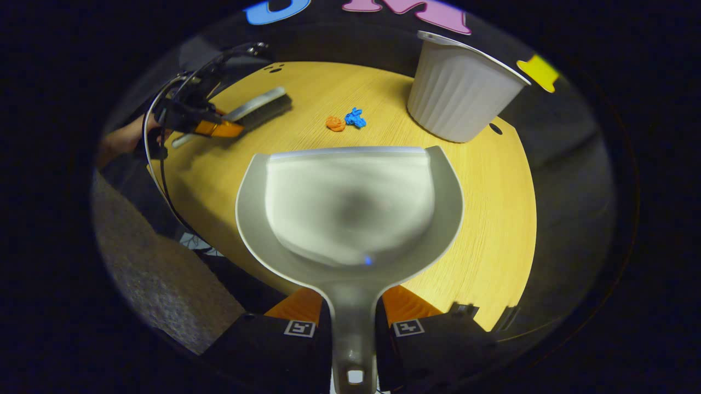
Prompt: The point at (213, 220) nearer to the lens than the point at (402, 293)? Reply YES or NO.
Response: NO.

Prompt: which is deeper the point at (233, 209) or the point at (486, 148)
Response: point at (486, 148)

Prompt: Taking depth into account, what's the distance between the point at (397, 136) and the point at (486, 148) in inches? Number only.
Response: 9.3

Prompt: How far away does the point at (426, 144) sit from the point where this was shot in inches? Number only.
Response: 12.0

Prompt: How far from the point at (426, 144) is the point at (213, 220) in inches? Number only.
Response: 16.7

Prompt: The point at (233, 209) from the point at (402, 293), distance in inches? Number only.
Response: 10.7

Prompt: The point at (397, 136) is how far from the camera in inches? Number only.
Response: 12.2

